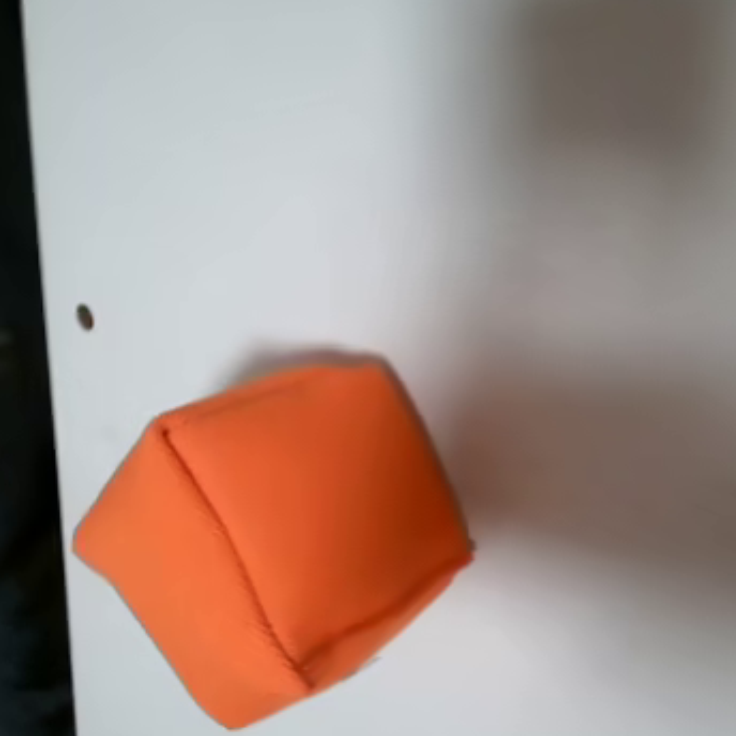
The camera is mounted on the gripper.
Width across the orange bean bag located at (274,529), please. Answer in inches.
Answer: 3.0in
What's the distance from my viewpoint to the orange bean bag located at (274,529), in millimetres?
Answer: 136mm
